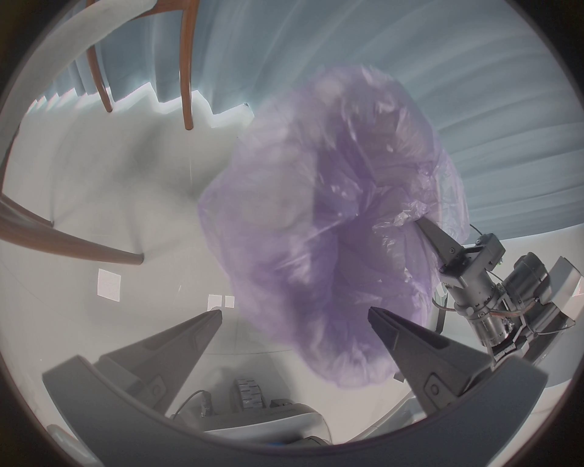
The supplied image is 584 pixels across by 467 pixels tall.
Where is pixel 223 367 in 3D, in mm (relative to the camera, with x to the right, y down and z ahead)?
(-210, 404, 363)

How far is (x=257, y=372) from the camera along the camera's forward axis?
0.411 metres

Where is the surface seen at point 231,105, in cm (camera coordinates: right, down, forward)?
(-20.5, -43.3, 41.7)

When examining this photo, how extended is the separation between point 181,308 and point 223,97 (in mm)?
629

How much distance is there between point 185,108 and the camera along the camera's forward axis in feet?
1.010

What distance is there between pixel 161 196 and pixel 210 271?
0.825 ft

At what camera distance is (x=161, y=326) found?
0.312m

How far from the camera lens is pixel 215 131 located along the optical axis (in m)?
0.436

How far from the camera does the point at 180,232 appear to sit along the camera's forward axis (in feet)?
1.217

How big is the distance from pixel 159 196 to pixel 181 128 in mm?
241

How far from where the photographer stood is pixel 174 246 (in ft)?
1.181

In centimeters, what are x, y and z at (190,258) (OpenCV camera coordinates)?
(-27.6, 6.5, 37.7)

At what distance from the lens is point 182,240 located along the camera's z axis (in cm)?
37.2

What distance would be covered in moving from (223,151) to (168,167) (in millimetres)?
176

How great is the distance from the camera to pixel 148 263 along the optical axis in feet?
1.052

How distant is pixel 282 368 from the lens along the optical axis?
1.486 ft

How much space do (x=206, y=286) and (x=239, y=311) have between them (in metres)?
0.121

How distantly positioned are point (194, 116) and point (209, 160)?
191mm
